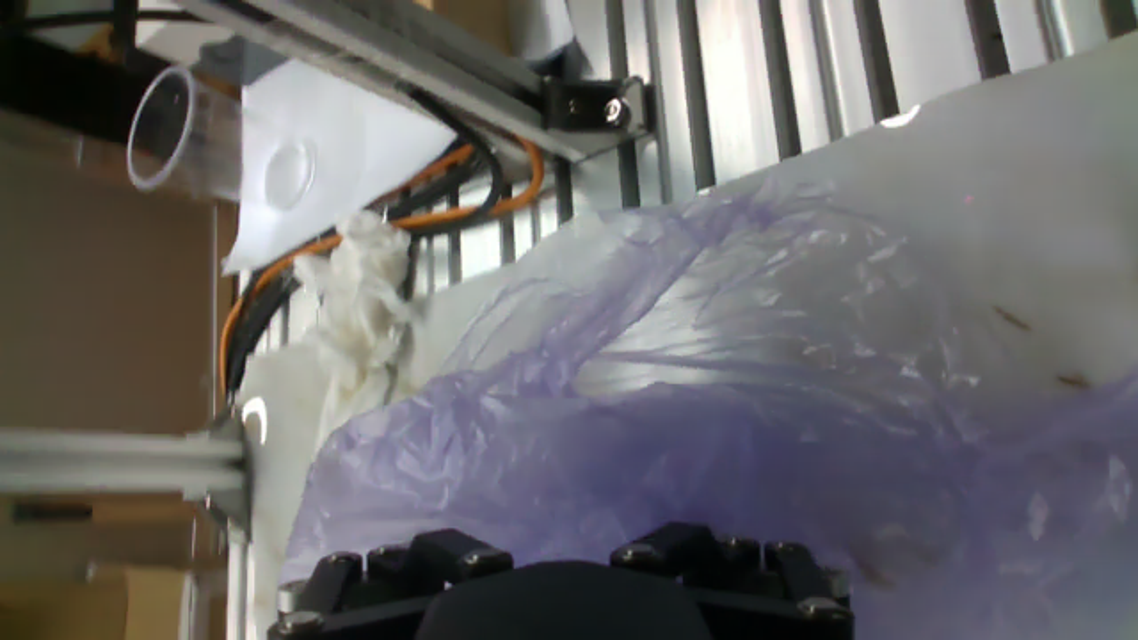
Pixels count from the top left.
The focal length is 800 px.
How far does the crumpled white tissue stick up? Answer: about 3 cm
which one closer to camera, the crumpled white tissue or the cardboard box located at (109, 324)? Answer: the crumpled white tissue
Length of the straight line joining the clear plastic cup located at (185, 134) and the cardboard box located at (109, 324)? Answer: about 148 cm
